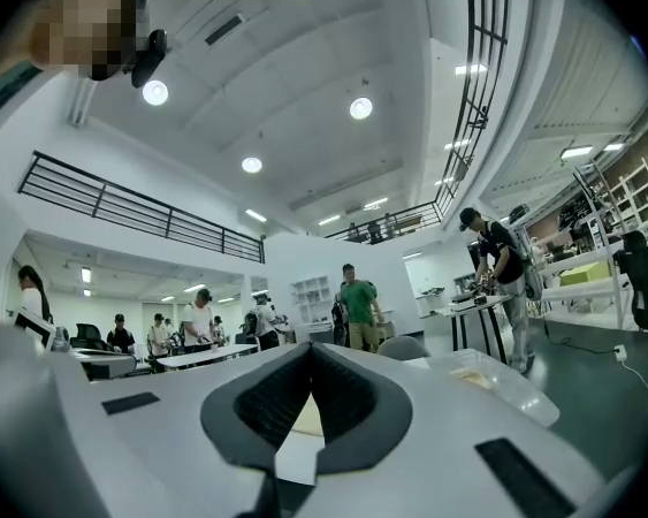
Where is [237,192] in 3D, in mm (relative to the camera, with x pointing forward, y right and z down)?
(5114, -2818, -2192)

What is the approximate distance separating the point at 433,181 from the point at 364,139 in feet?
13.103

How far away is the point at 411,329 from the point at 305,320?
263.0 centimetres

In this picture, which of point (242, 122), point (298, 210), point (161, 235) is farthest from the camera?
point (298, 210)

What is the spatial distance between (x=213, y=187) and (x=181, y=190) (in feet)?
3.533

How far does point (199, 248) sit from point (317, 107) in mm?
4742

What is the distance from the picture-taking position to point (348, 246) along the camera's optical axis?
4582mm

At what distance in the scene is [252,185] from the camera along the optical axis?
584.4 centimetres

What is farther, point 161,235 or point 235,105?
point 235,105

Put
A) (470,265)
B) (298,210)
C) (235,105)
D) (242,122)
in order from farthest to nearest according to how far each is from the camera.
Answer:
(298,210) > (470,265) > (242,122) > (235,105)

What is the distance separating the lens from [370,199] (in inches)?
335.07

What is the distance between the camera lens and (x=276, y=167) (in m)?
5.570

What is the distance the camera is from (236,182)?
5.120m

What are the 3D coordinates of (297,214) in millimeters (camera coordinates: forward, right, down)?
(8634, -1341, -2272)

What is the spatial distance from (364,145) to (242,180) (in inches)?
173.97

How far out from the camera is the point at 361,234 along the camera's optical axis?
642.9 centimetres

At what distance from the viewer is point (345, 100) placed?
3.769m

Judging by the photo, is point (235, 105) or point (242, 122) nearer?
point (235, 105)

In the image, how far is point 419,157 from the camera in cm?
511.3

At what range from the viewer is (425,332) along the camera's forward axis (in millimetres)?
3646

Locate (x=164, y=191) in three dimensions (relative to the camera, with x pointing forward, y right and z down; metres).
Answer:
(2.972, -3.704, -1.593)

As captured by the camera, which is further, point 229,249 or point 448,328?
point 229,249

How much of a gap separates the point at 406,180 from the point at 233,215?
7.573m
